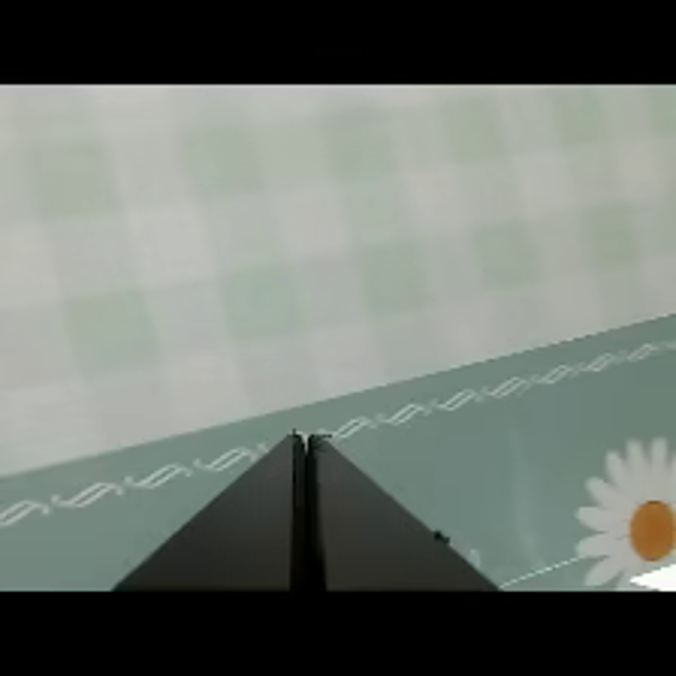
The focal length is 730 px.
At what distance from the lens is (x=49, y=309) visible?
0.347 m

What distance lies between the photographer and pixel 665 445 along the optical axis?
476 millimetres

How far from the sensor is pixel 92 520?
34.9 cm

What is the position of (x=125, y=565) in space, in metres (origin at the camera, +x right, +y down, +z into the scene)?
(-0.092, 0.105, 0.353)

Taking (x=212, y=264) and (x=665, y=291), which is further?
(x=665, y=291)

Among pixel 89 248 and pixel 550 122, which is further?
pixel 550 122

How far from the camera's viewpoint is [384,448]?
40.4 cm

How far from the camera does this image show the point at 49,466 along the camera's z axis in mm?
343

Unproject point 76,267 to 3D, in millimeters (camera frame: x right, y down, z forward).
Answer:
(-115, -40, 352)

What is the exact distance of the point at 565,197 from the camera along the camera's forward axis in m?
0.461

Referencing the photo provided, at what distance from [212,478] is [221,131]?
18.0 centimetres

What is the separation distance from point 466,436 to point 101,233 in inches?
9.09

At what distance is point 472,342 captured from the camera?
429 millimetres

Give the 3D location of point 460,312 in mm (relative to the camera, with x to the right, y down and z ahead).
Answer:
(85, -22, 427)

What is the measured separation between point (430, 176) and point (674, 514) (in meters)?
0.274

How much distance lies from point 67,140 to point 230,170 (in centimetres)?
8.1

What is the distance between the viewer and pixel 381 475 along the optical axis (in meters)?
0.403

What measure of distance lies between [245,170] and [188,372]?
111 millimetres

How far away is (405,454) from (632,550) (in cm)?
17.5

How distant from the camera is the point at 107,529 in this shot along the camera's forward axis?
351mm
